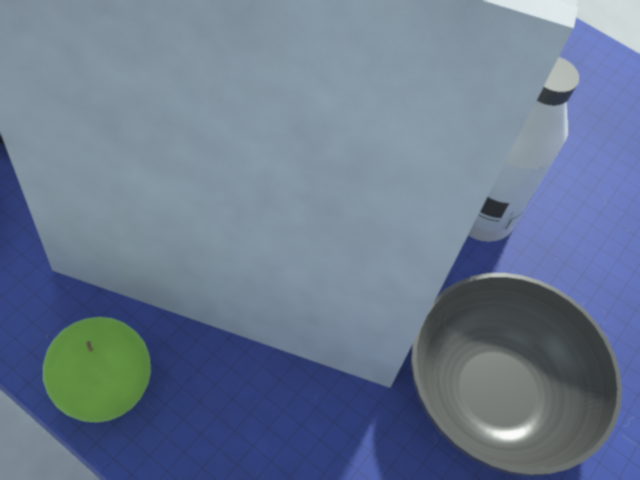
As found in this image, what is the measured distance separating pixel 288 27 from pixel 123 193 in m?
0.18

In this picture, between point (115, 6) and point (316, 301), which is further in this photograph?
point (316, 301)

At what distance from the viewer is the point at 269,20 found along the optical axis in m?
0.29

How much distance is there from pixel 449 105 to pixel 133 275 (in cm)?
28.5

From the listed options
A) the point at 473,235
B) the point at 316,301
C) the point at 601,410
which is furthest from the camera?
the point at 473,235

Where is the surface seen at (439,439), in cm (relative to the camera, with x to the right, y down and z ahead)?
(7.9, 13.2, 51.5)

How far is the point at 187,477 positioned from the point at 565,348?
269mm

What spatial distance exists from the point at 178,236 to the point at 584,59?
0.45 meters

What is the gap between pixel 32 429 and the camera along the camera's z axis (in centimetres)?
124.8

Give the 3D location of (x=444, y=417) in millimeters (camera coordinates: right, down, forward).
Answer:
(82, 116, 511)

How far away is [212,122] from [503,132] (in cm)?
13.2

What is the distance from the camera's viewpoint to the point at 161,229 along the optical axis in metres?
0.45

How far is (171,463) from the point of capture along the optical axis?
0.49 meters

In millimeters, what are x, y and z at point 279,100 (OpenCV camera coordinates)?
(-17, -59, 328)

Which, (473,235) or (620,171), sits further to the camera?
(620,171)

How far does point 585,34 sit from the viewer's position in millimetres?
738

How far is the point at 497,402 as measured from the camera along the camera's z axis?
1.735ft

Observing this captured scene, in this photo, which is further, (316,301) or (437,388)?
(437,388)

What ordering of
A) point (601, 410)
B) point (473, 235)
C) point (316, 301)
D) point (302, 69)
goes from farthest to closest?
point (473, 235) > point (601, 410) > point (316, 301) > point (302, 69)

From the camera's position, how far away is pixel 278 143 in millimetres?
352

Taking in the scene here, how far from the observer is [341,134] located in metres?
0.33

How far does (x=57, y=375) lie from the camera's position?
45.7cm

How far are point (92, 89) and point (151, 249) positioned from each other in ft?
0.45
